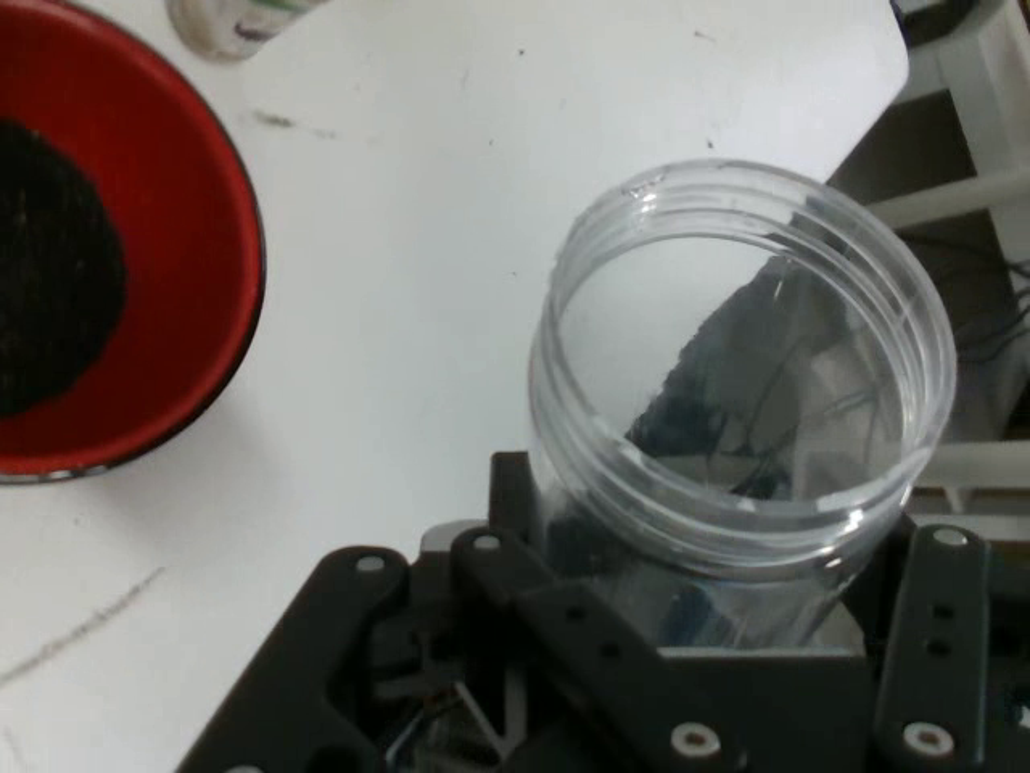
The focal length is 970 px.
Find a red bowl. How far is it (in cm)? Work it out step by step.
Pixel: (193, 258)
Edges: (131, 37), (131, 458)
Size in pixels = 458 - 37 = 421 px
Real size ~ 14.1 cm
Distance from the camera = focal length * real size / size in pixels = 970 * 14.1 / 421 = 32.5 cm
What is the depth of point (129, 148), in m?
0.353
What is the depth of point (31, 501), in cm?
35.3
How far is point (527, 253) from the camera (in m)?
0.518
